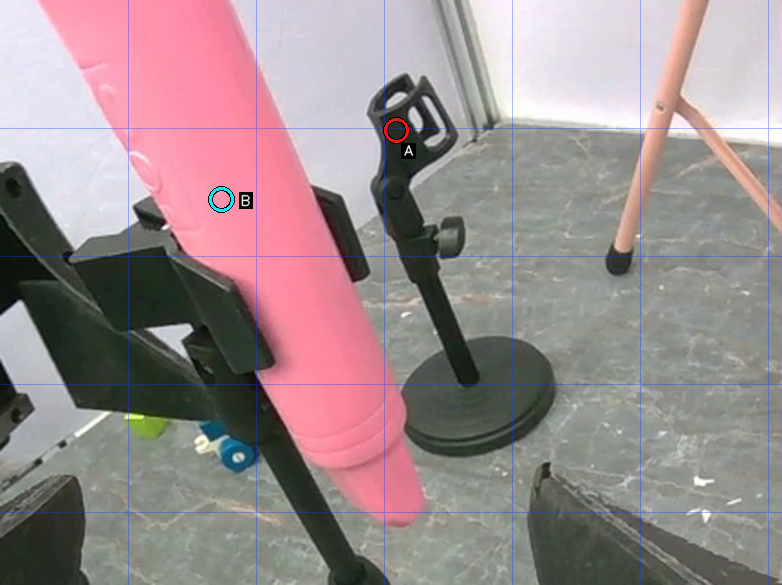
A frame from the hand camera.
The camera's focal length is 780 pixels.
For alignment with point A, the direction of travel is right.
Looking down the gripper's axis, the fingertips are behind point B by 57 mm.
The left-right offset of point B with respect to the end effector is 18 mm to the left.
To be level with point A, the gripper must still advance 326 mm.
